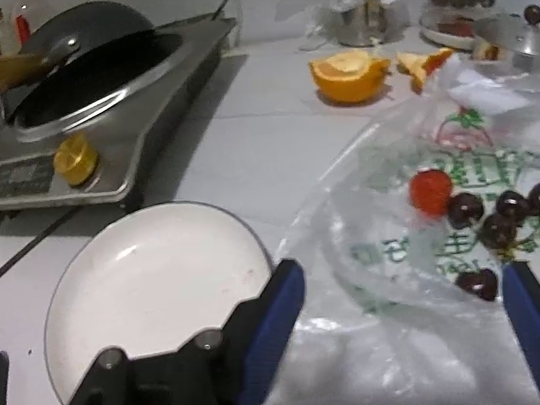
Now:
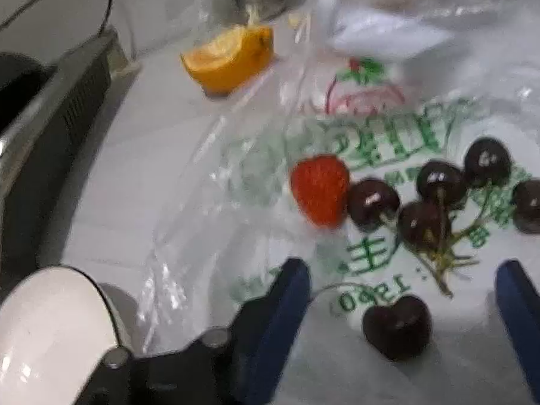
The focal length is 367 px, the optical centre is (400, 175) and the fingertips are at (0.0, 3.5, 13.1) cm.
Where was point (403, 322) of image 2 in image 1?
[481, 285]
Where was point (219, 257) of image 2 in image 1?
[345, 226]
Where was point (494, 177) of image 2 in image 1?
out of view
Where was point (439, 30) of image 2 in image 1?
[524, 98]
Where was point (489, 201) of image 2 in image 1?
out of view
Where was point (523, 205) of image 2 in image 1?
out of view
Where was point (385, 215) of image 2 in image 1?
[473, 219]
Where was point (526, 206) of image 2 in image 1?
out of view
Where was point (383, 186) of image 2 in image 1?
[475, 200]
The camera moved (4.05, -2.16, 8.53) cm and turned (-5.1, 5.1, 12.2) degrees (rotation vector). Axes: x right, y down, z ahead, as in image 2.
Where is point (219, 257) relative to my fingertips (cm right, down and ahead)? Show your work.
Match in image 1: (345, 226)
Lens distortion: too large to triangulate
Estimated depth ≈ 18.1 cm
Right of the camera ≈ -10.0 cm
Down from the camera ≈ 4.5 cm
Offset = (right, down, depth) - fingertips = (-10.0, 4.5, 18.1) - (0.0, 3.5, 13.1) = (-10.0, 1.0, 5.0) cm
Would the fingertips close on that exact spot? no
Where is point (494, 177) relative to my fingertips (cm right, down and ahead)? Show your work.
Match in image 1: out of view, so can't triangulate
Estimated depth ≈ 20.0 cm
Right of the camera = (x - centre x) × depth / focal length = (494 - 400) × 20.0 / 367 = 5.1 cm
Down from the camera = (y - centre y) × depth / focal length = (177 - 175) × 20.0 / 367 = 0.1 cm
Offset = (right, down, depth) - fingertips = (5.1, 0.1, 20.0) - (0.0, 3.5, 13.1) = (5.1, -3.4, 6.9) cm
Would the fingertips close on that exact spot? no
